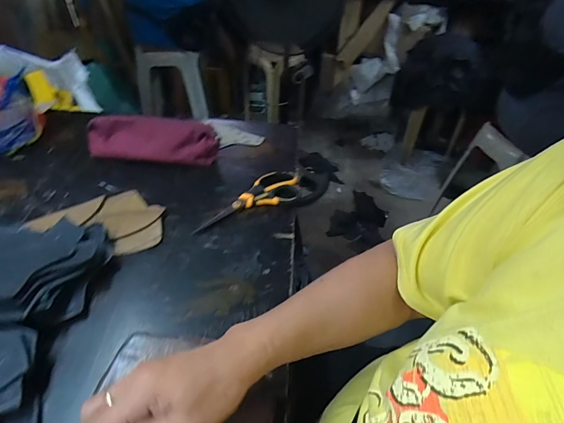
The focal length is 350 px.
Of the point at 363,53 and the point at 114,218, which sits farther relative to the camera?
the point at 363,53

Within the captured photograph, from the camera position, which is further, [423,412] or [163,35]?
[163,35]

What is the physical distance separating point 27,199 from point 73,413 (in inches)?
14.76

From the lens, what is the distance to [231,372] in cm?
26.9

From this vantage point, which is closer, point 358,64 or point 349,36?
point 349,36

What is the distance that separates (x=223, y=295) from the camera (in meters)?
0.447

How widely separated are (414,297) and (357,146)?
1777mm

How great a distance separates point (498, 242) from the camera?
0.764 ft

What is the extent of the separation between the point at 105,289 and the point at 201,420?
262 mm

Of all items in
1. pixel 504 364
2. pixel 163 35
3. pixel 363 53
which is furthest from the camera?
pixel 363 53

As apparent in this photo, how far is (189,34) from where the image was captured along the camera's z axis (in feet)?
5.849

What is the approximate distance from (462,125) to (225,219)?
1.580 meters

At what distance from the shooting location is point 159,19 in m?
1.721

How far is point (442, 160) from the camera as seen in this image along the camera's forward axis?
181.5 cm

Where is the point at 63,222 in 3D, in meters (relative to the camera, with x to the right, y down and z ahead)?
(-0.296, 0.014, 0.478)

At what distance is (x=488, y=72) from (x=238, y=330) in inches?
59.18

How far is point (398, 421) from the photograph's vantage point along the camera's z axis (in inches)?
9.12

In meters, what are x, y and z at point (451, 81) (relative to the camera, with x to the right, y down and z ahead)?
(0.676, -0.519, 1.404)

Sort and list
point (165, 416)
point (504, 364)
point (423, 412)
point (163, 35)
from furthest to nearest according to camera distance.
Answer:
point (163, 35)
point (165, 416)
point (423, 412)
point (504, 364)

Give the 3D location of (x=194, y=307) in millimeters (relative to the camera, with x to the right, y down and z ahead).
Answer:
(-107, 118, 432)

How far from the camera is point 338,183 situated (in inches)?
71.12

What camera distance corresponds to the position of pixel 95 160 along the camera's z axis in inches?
24.83

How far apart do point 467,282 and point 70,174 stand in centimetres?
62.6
